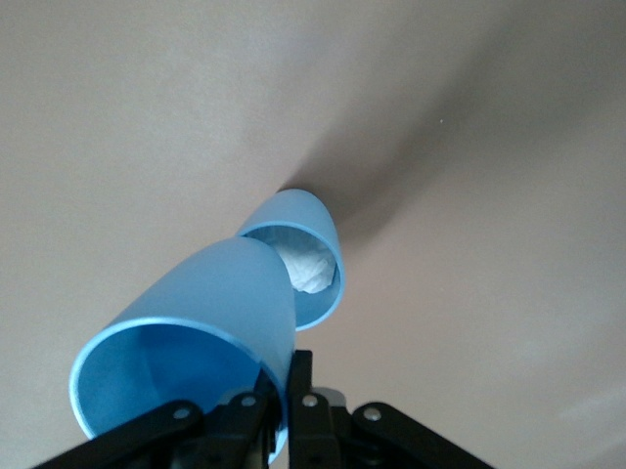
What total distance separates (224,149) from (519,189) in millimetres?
246

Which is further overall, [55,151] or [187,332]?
[55,151]

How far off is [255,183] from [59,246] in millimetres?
201

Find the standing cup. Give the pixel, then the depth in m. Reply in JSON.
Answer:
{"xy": [298, 208], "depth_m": 0.256}

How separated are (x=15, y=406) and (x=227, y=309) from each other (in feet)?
1.604

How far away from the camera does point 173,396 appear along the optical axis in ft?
0.540

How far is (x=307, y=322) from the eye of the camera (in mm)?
254

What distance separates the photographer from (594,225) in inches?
12.70

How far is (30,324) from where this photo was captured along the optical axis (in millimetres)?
393

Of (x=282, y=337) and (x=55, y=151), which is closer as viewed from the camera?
(x=282, y=337)

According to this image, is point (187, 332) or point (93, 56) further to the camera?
point (93, 56)

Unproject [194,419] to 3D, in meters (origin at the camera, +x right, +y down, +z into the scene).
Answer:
(-0.035, 0.053, 0.107)

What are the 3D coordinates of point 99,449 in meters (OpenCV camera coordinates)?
(-0.054, 0.054, 0.094)

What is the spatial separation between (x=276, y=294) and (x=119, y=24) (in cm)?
24.7

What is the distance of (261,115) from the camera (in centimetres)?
29.6

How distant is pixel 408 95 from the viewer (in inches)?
11.24

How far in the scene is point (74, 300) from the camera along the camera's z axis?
0.377 m

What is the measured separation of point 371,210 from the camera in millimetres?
326

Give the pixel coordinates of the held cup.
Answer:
(197, 333)
